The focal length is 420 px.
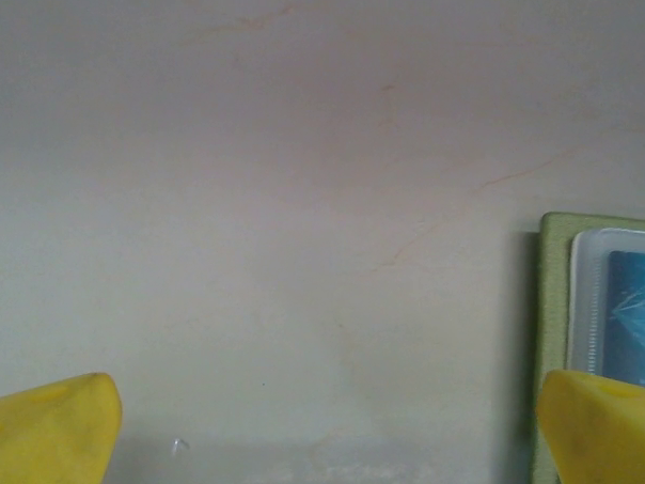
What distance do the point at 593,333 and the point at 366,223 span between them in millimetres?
76

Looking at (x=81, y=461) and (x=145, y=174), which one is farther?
(x=145, y=174)

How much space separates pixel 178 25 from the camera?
133 mm

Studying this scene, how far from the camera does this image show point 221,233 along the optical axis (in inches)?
5.15

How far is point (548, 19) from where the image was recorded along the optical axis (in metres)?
0.143

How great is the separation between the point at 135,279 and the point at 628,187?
165 millimetres

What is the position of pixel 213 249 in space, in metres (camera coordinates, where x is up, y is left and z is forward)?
(-0.002, 0.034, 0.130)

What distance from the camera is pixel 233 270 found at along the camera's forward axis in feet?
0.429

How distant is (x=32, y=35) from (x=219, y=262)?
0.092 m

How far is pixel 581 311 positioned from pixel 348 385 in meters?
0.074

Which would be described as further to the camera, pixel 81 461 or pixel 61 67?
pixel 61 67

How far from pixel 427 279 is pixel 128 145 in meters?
0.103

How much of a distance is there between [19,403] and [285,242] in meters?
0.077

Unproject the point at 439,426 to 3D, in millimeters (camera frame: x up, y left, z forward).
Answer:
(-59, -37, 133)

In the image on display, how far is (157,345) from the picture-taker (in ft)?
0.419

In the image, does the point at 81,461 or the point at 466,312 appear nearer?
the point at 81,461

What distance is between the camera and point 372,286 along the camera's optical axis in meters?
0.134

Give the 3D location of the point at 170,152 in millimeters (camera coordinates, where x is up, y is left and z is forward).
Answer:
(28, 48, 131)

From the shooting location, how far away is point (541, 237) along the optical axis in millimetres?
129

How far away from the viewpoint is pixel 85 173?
0.129 m

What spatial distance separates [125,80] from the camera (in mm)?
131
